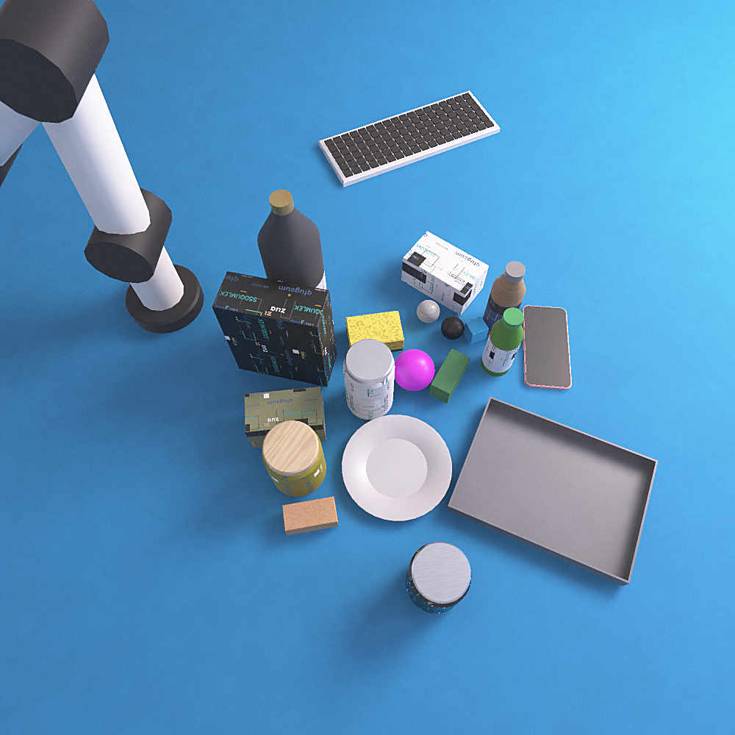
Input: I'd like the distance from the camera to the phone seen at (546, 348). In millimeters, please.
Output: 1006
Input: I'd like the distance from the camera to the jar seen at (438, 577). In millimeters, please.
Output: 746
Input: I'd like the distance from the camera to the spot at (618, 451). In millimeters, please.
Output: 917
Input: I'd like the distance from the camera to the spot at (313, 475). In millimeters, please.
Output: 845
